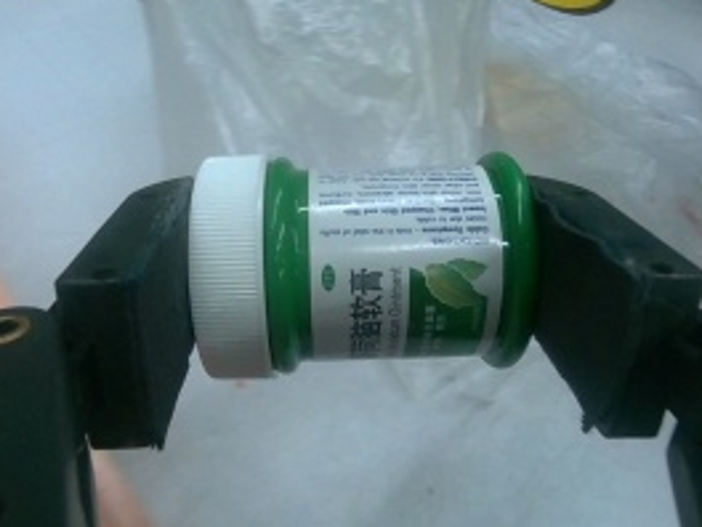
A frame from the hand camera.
The green ointment jar located at <360, 264> measures 29mm across.
In the real world, the longest dimension of the green ointment jar located at <360, 264> is about 51mm.
The green ointment jar located at <360, 264> has a depth from the camera of 84mm.
